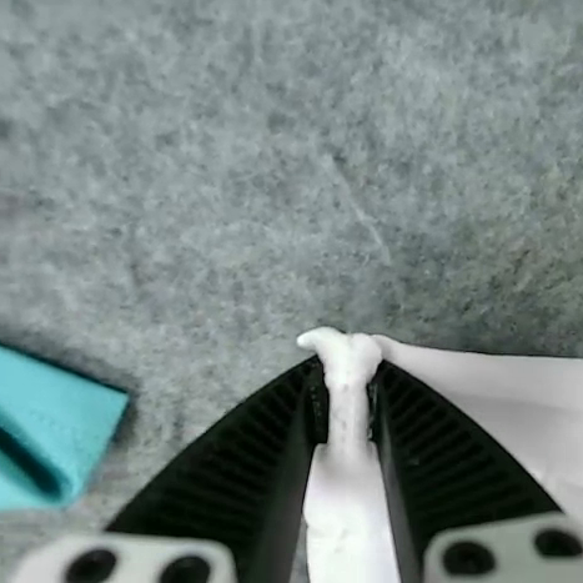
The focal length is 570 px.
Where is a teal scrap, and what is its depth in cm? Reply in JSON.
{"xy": [36, 440], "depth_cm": 11.9}
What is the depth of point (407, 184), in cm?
11.2
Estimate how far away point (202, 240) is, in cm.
11.5
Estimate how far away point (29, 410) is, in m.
0.118
